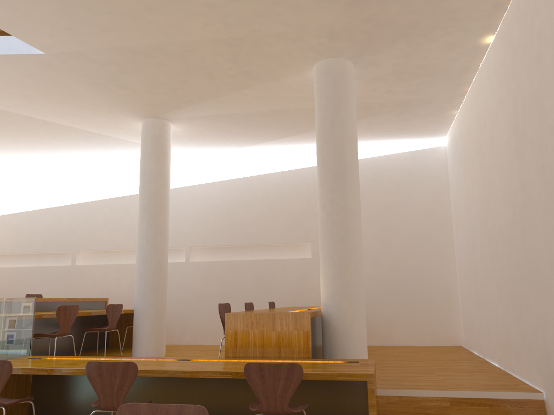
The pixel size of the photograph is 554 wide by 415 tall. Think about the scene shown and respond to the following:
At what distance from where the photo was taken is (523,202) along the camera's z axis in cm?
390

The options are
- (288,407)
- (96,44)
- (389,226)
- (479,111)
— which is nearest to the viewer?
(288,407)

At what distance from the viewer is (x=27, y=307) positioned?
15.2 ft

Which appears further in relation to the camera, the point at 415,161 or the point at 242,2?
the point at 415,161

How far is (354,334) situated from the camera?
4.42 meters

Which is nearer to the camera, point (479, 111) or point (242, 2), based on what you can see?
point (242, 2)

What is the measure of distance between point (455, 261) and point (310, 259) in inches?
88.8

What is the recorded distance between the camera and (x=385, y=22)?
4296mm

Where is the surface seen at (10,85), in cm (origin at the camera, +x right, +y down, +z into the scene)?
(-330, -151, 592)

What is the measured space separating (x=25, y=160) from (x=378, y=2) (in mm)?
7244

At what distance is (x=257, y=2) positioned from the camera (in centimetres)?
404

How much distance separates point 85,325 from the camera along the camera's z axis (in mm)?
7155

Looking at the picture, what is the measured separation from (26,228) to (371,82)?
7038 mm

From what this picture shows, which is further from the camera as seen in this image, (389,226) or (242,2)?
(389,226)

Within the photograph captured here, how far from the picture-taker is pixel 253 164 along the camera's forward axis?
849 cm

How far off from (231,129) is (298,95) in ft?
5.17

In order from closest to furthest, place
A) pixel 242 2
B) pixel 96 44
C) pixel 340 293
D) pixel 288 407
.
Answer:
pixel 288 407, pixel 242 2, pixel 340 293, pixel 96 44

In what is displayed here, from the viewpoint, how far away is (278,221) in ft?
26.5

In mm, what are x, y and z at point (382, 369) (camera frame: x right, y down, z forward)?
(1088, 1666, 4934)

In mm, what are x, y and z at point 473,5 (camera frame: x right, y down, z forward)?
(1640, -1685, 4001)

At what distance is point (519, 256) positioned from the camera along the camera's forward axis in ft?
13.4

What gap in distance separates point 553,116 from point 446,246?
4522 millimetres

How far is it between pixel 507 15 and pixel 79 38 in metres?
3.96
